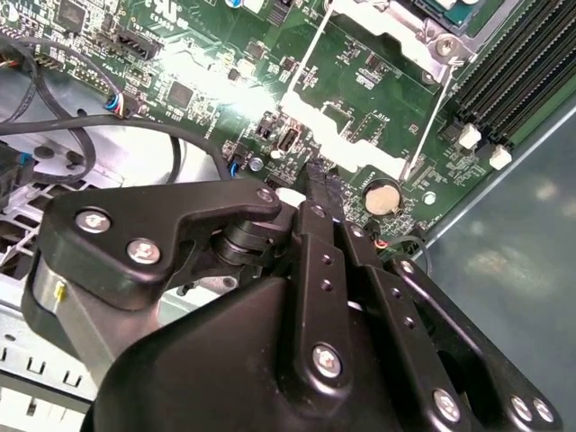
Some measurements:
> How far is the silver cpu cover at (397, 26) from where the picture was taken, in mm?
~153 mm.
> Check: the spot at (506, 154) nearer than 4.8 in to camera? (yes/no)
No.
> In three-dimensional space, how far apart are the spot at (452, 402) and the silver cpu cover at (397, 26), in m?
~0.146 m.
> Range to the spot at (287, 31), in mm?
~163 mm.
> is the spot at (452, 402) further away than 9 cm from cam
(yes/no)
No.
